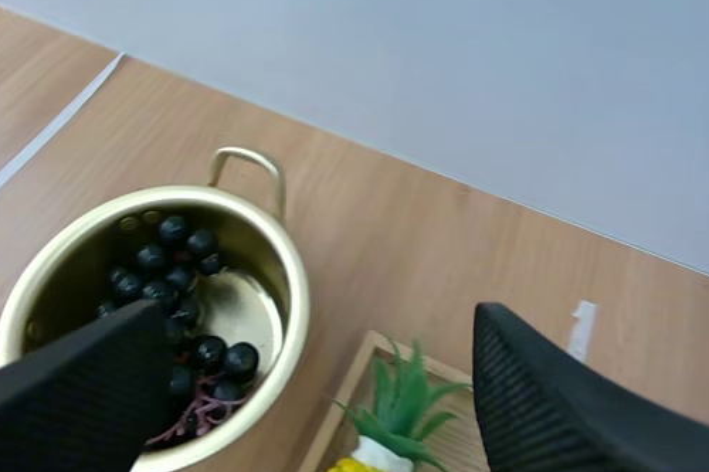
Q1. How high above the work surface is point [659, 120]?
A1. It's 12.4 cm up.

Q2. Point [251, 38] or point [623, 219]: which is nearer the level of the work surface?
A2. Point [623, 219] is lower.

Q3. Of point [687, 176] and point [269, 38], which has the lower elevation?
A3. Point [269, 38] is lower.

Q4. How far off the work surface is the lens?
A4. It's 35.8 cm up.

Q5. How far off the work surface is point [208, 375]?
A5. It's 4.2 cm up.

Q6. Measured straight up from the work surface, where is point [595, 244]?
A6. It's 0.0 cm up.

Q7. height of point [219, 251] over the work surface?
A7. Its height is 5.3 cm.

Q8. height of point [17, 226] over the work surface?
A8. It's 0.0 cm up.

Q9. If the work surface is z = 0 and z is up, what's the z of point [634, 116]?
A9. It's 11.9 cm up.

